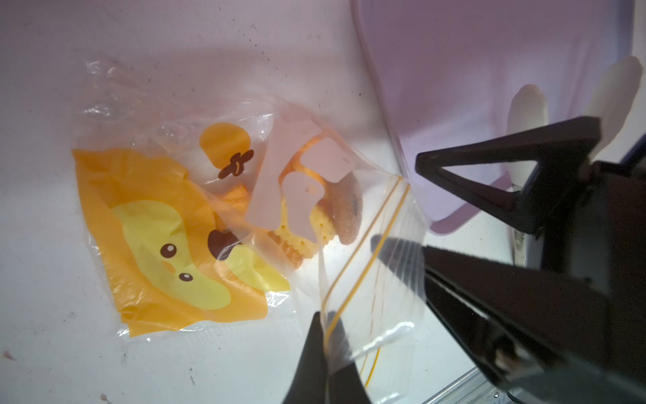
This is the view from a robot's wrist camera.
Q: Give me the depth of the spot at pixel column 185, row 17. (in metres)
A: 0.128 m or so.
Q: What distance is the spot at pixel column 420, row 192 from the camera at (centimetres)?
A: It's 21.7 cm away.
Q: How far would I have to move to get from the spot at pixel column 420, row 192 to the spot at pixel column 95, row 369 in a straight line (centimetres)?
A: Approximately 28.5 cm.
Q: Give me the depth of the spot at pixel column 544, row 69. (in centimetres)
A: Approximately 23.2 cm.
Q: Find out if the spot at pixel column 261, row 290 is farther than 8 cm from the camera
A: yes
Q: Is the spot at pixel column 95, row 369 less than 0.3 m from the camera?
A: yes
